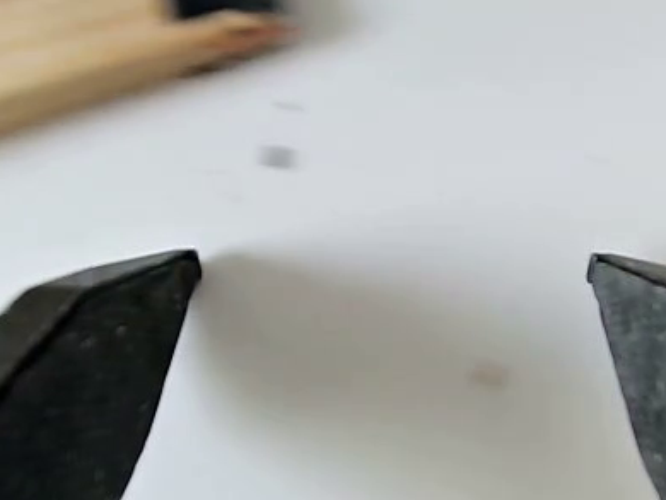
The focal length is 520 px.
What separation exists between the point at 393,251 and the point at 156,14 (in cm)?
6.7

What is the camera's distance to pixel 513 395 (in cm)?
9.4

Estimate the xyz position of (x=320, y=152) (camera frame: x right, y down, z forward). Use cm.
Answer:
(-0.3, -2.0, 10.8)

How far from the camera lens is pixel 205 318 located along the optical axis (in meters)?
0.100

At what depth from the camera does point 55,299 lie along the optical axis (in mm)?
72

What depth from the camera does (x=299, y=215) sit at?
0.105 m

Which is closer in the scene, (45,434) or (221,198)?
(45,434)

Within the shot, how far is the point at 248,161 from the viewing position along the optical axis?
10.8cm

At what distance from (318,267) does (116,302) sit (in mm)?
37

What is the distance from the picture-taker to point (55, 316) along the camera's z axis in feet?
0.224

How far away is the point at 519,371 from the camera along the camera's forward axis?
0.312 feet

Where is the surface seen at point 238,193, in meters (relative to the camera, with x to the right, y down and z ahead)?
(-0.019, -0.011, 0.106)

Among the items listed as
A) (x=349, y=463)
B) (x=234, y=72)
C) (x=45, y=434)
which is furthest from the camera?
(x=234, y=72)

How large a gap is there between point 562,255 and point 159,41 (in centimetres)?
9.1

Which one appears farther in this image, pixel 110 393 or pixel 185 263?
pixel 185 263

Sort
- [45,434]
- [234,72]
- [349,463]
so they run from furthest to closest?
1. [234,72]
2. [349,463]
3. [45,434]

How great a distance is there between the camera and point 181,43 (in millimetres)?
107

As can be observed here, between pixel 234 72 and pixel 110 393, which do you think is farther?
pixel 234 72

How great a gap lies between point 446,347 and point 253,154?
55mm

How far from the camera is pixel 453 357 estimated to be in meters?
0.096

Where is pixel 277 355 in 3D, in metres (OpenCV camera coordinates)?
(-0.010, 0.019, 0.097)

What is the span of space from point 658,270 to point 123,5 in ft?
0.364

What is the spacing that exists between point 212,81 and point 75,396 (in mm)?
70
